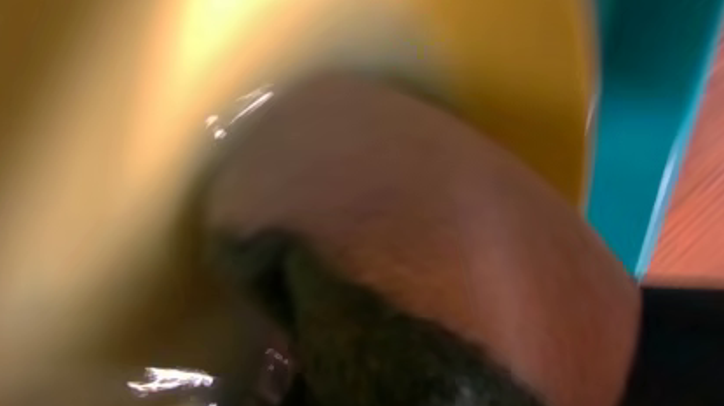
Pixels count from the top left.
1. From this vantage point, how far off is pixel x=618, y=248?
about 14.2 cm
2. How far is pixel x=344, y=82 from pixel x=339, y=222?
about 2.0 cm
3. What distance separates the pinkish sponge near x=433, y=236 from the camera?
about 7.2 cm
